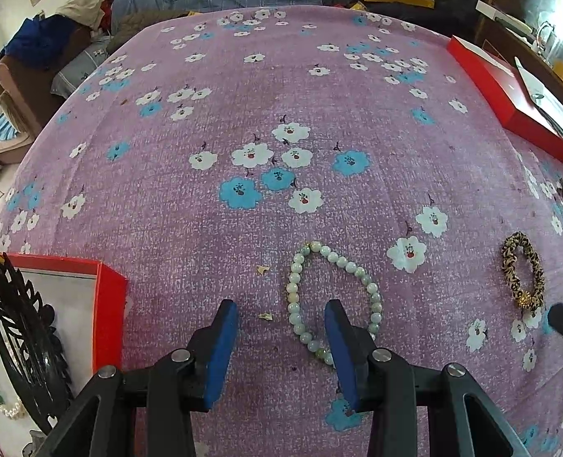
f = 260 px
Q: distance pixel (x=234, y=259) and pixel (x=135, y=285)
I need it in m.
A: I'd say 0.062 m.
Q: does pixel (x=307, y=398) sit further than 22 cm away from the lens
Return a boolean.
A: false
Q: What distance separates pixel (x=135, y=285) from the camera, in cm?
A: I'd estimate 13.0 cm.
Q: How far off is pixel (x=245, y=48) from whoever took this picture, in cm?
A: Somewhere near 25.6 cm.
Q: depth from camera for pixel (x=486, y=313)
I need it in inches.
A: Pixel (x=486, y=313) sits about 4.7 in away.
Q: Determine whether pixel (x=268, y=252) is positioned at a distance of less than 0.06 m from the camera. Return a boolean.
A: false
